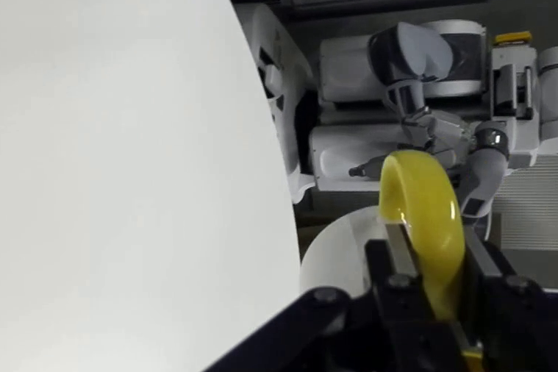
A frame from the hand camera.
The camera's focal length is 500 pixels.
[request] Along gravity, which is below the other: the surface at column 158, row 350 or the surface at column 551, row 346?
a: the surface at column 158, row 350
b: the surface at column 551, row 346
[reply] a: the surface at column 158, row 350
